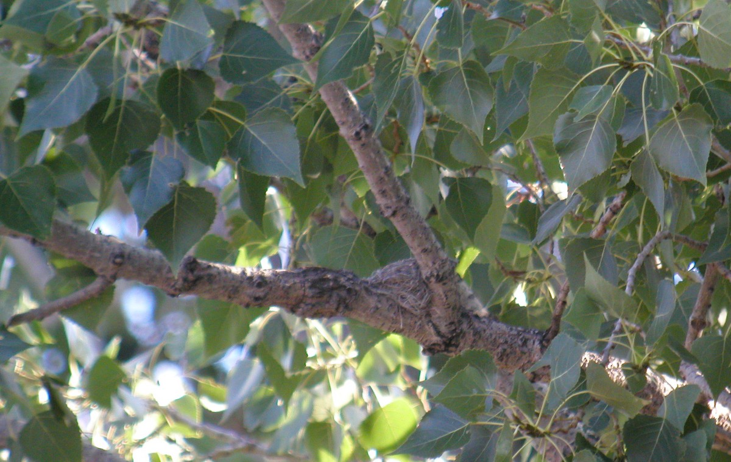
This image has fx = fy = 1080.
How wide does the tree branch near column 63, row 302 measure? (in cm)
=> 1.0
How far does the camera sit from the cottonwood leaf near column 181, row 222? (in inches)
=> 32.2
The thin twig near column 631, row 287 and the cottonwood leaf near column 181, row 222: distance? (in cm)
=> 35.2
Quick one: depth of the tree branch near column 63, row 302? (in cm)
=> 90.4
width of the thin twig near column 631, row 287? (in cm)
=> 0.7
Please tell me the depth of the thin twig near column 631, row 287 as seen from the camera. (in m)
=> 0.845
